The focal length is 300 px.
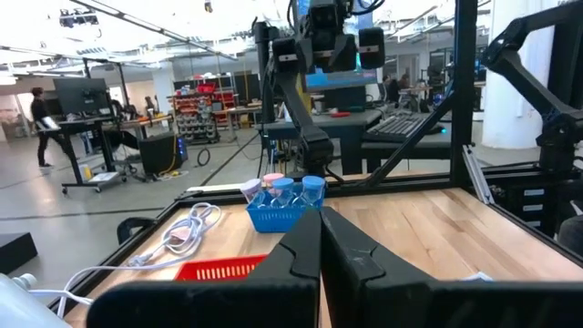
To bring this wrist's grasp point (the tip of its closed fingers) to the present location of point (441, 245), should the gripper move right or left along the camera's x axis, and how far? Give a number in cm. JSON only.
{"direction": "right", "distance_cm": 23.7}

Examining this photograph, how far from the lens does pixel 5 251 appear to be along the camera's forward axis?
7.038 ft

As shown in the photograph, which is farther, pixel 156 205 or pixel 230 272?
pixel 156 205

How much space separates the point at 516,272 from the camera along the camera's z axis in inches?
15.92

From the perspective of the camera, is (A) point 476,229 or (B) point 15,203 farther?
(B) point 15,203

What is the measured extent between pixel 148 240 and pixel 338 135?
0.695 metres

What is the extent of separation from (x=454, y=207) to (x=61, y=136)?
14.434 ft

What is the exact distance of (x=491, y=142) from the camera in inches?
145.55

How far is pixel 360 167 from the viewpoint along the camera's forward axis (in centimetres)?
107.8

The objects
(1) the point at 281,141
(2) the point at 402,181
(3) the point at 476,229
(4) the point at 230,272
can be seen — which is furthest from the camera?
(1) the point at 281,141

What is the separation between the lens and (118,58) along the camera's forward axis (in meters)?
4.781

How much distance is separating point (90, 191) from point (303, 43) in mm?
4282

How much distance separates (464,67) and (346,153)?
1.583ft

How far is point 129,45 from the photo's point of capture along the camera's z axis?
4.720 meters

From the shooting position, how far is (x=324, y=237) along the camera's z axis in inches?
3.39

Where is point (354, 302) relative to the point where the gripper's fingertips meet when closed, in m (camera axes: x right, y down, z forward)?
(0.003, 0.011, -0.044)

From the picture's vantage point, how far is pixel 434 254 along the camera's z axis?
1.534ft

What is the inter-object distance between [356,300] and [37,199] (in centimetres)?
483.1

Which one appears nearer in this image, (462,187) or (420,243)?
(420,243)

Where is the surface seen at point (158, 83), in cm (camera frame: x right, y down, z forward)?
(-231.6, -143.0, 502.6)

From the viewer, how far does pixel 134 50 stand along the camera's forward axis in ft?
15.720

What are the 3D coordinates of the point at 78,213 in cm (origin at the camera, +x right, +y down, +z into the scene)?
(-227.5, 49.4, 308.3)

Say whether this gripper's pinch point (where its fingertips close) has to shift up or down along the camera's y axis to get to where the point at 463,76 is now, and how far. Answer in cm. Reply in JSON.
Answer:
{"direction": "up", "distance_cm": 22.7}

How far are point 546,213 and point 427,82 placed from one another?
4.435 m

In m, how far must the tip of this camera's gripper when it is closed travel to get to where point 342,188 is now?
0.654

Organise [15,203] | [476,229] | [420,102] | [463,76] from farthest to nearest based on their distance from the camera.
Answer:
[420,102] → [15,203] → [463,76] → [476,229]

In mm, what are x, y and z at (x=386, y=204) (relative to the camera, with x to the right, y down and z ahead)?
(212, 86, 676)
